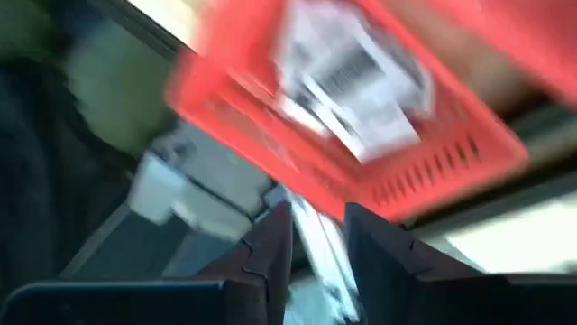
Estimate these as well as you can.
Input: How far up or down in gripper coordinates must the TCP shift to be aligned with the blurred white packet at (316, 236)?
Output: 7.8 cm down
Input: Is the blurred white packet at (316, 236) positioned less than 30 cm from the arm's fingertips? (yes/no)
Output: yes
